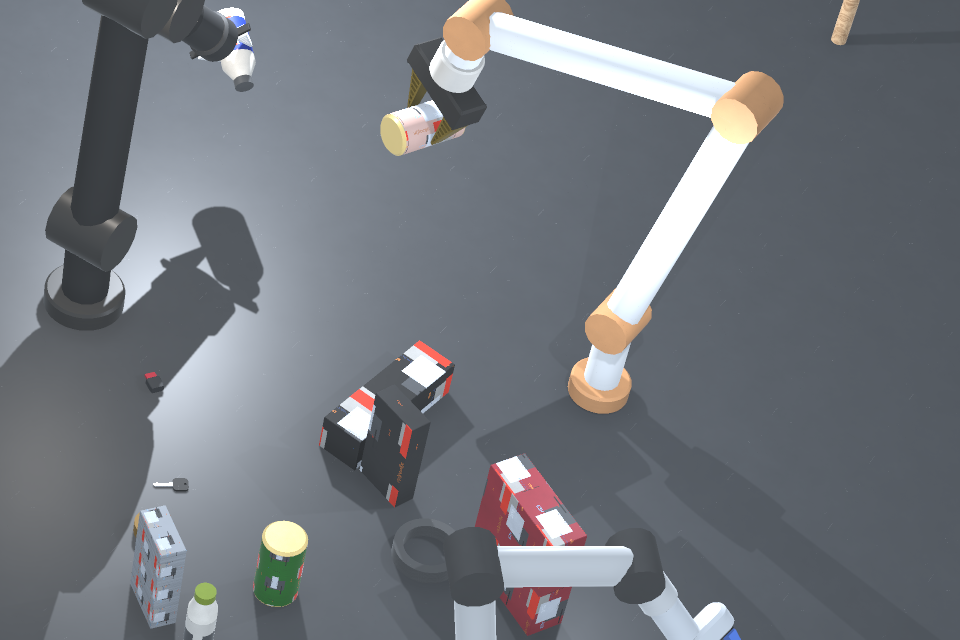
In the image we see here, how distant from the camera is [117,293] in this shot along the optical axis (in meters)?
4.571

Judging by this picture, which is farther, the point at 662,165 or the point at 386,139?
the point at 662,165

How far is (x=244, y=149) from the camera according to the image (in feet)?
16.089

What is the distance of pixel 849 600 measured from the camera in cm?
442.8

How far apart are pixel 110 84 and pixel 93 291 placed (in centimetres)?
40.5

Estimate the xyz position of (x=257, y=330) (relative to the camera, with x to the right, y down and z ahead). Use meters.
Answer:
(-0.350, 0.016, 4.615)

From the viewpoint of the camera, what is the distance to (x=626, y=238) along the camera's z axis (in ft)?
16.108

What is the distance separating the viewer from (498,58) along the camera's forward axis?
204.03 inches

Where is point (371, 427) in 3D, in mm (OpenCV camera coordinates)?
(-162, 160, 4370)

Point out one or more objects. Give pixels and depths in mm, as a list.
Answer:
- can (412, 128): 4477 mm
- box (394, 445): 4337 mm

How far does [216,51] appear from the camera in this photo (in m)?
4.559

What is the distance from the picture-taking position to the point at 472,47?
4302 mm

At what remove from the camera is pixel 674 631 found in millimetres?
3907

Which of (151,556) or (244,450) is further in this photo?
(244,450)

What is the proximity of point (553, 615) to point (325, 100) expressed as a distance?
1.164 meters

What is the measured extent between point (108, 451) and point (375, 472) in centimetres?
40.0

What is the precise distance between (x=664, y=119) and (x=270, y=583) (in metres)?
1.348

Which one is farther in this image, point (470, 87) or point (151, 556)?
point (470, 87)
